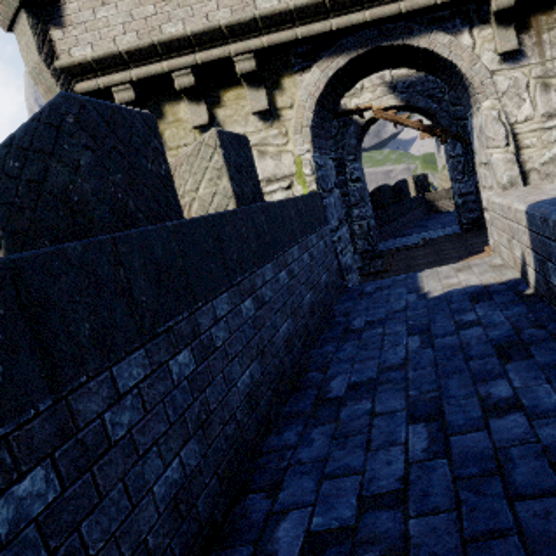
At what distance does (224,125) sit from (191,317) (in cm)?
662

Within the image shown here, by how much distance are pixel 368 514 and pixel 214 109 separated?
25.9ft

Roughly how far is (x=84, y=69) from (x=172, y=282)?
7.25m

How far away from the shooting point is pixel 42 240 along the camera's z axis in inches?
168

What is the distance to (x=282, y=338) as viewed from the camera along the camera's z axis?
5307 mm

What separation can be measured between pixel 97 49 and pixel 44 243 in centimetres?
610

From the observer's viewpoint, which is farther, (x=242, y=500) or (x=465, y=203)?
(x=465, y=203)

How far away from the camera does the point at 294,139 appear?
9.29 meters

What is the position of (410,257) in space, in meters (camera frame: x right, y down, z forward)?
(3.45, -0.51, 14.08)

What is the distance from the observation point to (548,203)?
5.47 metres

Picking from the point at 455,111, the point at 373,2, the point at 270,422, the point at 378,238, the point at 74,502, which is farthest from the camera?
the point at 378,238

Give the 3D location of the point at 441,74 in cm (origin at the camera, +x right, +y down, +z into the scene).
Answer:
(300, -370, 989)

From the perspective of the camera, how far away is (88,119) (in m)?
4.24

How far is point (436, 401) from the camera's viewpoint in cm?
402

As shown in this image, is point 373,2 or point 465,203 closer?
point 373,2

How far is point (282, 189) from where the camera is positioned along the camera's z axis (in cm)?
955

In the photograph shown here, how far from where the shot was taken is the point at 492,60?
27.6 ft

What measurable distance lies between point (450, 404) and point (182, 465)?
1.89 m

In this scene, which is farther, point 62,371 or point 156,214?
point 156,214

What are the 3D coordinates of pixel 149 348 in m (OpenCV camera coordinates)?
(-0.62, 0.36, 3.00)

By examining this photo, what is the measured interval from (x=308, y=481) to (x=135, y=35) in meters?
7.89

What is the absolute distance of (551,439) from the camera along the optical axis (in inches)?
118

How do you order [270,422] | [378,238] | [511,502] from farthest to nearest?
[378,238] → [270,422] → [511,502]
